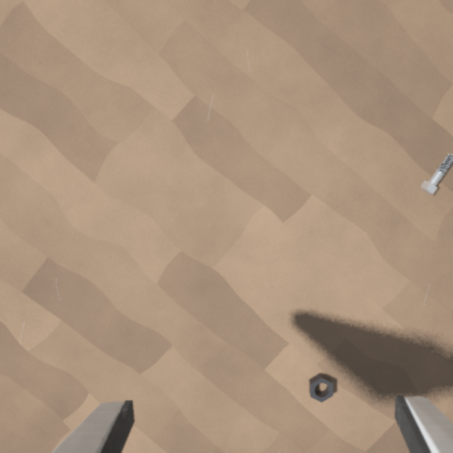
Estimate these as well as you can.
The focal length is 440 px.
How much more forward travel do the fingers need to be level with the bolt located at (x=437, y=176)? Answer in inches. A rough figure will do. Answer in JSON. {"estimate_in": 5}
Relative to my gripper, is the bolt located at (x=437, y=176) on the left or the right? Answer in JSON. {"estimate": "right"}
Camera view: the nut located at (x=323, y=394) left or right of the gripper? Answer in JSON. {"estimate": "right"}
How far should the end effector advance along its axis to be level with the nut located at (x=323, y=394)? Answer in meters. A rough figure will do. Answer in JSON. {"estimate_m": 0.11}
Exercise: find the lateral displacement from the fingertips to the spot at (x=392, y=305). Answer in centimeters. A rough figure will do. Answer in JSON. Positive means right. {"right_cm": 7}
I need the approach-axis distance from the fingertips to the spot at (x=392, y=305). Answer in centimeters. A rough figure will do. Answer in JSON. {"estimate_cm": 12}
